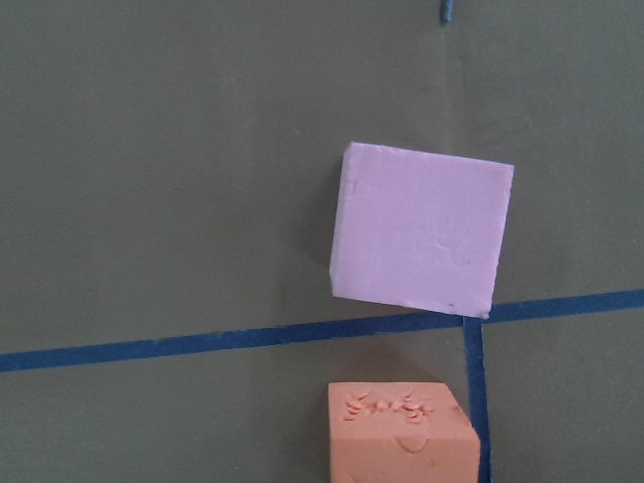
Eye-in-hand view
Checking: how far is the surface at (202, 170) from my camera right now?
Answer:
Approximately 23.3 centimetres.
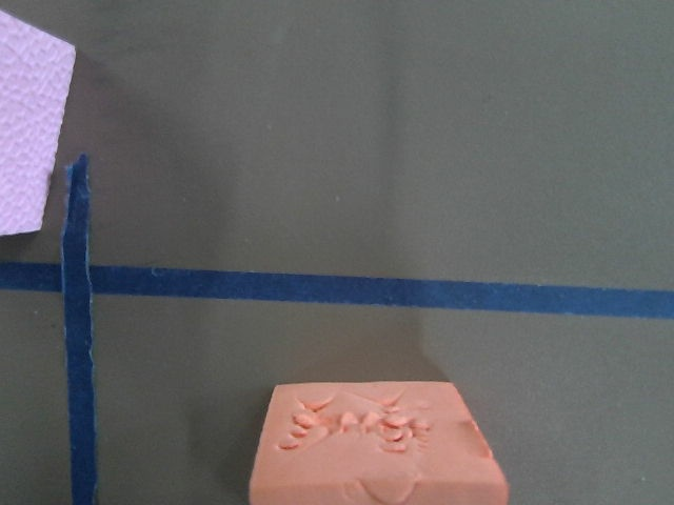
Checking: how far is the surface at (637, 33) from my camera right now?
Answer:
Approximately 15.4 centimetres.
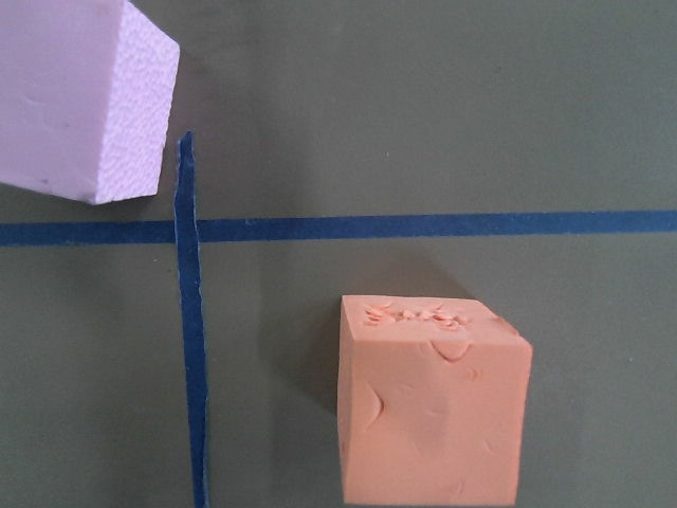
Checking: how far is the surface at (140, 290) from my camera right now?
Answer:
Approximately 21.1 centimetres.
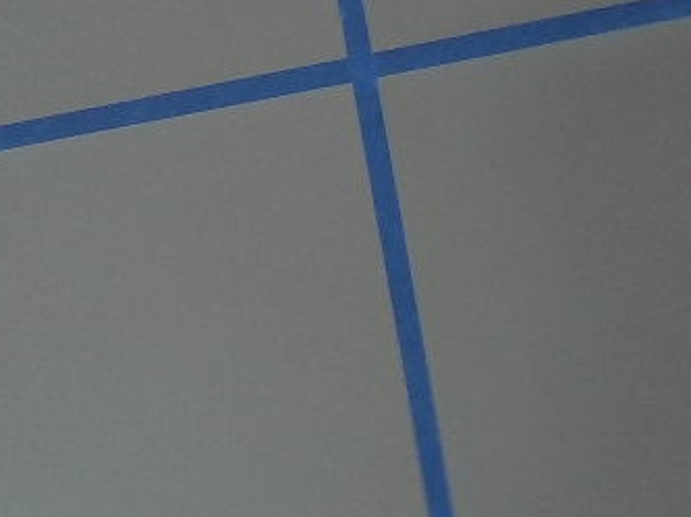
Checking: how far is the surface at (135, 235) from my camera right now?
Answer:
Approximately 38.3 centimetres.
